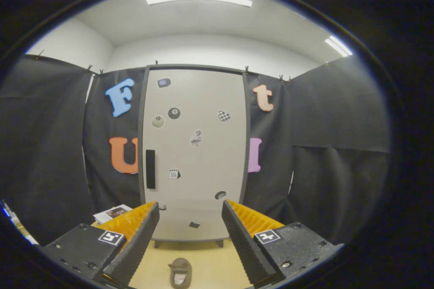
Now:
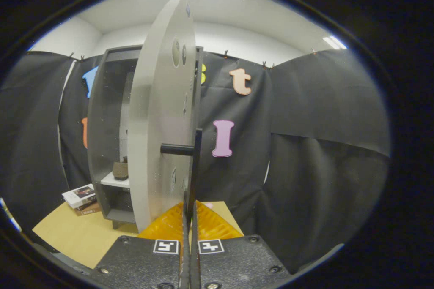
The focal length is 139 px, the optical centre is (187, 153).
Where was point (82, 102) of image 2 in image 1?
[108, 121]
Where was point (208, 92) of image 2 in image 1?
hidden
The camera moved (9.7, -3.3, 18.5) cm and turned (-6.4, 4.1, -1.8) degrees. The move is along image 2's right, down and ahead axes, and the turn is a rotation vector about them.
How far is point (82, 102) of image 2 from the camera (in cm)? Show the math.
In image 1: (108, 121)
Lens distortion: too large to triangulate
Estimated depth ≈ 83.0 cm
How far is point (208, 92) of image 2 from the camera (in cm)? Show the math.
In image 1: hidden, so can't triangulate
Estimated depth ≈ 92.9 cm
